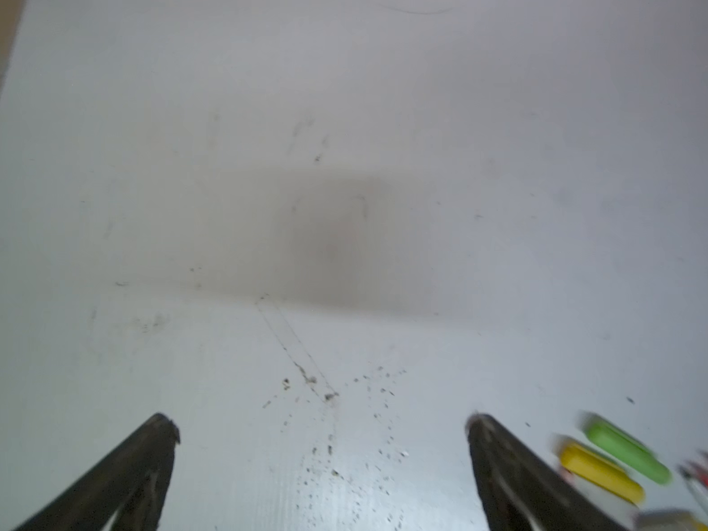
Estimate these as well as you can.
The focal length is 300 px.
Operator: Need the left-right offset of the yellow cap @ [579, 459] wrt the fingertips. Answer in m. Roughly is fine. Answer in JSON. Use signs: + is right.
Robot: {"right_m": 0.16}
Operator: in gripper frame, up/down to the yellow cap @ [579, 459], in m? Roughly is fine. Answer in JSON. Use signs: + is up.
Robot: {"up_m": -0.09}
